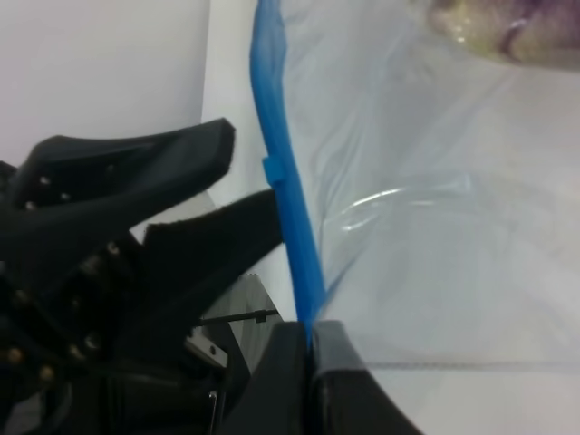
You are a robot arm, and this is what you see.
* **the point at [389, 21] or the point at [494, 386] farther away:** point at [389, 21]
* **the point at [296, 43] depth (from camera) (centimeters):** 46.6
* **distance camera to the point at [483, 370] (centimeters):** 28.1
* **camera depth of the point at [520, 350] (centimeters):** 25.9
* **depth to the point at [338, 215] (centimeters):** 40.9
